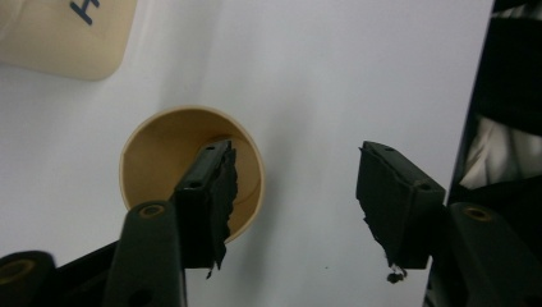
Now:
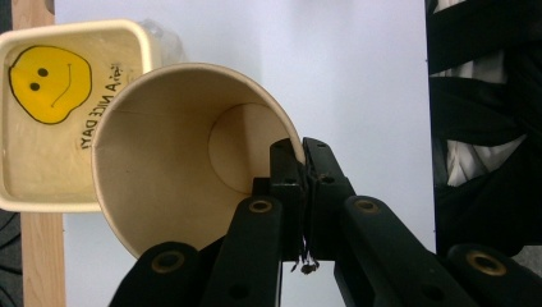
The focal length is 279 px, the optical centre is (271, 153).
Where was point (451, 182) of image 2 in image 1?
[466, 181]
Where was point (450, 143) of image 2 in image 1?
[484, 125]
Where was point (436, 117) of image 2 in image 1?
[481, 74]
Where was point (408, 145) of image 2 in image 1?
[431, 103]
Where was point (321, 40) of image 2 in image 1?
out of view
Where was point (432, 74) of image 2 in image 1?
[491, 12]
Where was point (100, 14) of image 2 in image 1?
out of view
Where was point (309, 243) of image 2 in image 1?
on the gripper
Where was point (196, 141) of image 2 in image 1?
moved
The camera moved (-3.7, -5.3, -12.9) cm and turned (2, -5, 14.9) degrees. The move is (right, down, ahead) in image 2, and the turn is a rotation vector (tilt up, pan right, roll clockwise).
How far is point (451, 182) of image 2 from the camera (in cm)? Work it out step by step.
Same point in image 1: (466, 181)
Lens distortion: small
Without the rotation = (466, 181) rotated by (-2, 5, -14.9) degrees = (507, 135)
Parallax in x = 507 - 451 = 56 px
Pixels from centre = 507 - 271 = 236 px
Depth = (focal length × move right - pixels from centre × move ahead) / parallax = (279 × (-3.7) - 236 × (-12.9)) / 56 = (-1032.3 - (-3044.4)) / 56 = 2012.1 / 56 = 35.9 cm
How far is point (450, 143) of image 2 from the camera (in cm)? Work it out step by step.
Same point in image 1: (484, 125)
Lens distortion: small
Without the rotation = (484, 125) rotated by (-2, 5, -14.9) degrees = (509, 72)
Parallax in y = 72 - 143 = -71 px
Pixels from centre = 72 - 153 = -81 px
Depth = (focal length × move down - pixels from centre × move ahead) / parallax = (279 × (-5.3) - (-81) × (-12.9)) / (-71) = (-1478.7 - 1044.9) / (-71) = -2523.6 / (-71) = 35.5 cm
